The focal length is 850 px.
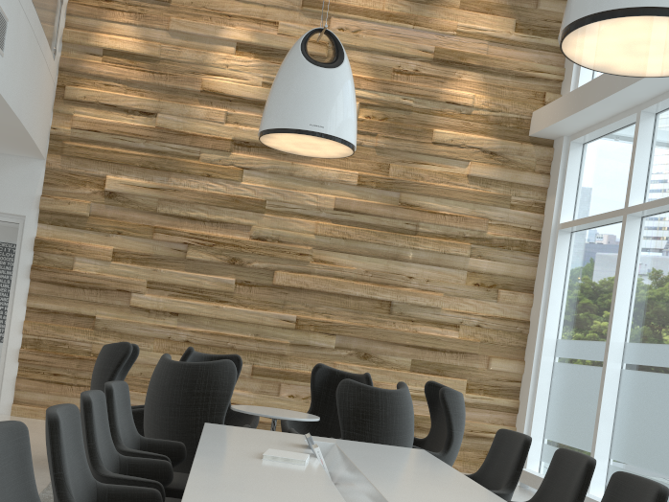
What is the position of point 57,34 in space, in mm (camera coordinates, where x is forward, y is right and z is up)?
(10425, -3292, 2554)

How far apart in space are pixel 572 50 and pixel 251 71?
21.4ft

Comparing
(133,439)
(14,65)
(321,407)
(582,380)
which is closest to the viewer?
(133,439)

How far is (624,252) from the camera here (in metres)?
8.92

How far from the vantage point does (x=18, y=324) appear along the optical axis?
10.1 meters

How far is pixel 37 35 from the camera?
877cm

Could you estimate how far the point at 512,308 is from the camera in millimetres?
10659

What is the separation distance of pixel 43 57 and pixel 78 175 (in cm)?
160

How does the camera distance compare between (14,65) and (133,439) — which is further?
(14,65)

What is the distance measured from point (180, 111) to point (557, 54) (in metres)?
4.75

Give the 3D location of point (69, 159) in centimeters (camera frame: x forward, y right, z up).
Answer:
(1038, -319, 109)

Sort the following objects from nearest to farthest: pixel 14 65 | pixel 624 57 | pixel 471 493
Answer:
pixel 471 493, pixel 624 57, pixel 14 65

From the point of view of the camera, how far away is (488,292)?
10.7 meters

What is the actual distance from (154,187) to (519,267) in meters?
4.60

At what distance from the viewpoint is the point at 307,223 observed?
10.5m

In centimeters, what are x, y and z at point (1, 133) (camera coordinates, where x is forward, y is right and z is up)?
(913, -352, 123)

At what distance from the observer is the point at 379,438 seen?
6087 millimetres

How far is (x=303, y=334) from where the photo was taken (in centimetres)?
1040

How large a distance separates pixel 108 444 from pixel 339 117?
3.93 meters

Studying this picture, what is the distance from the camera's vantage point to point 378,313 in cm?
1050

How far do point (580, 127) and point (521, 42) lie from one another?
57.3 inches

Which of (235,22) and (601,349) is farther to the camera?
(235,22)

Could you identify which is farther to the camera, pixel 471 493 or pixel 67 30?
pixel 67 30
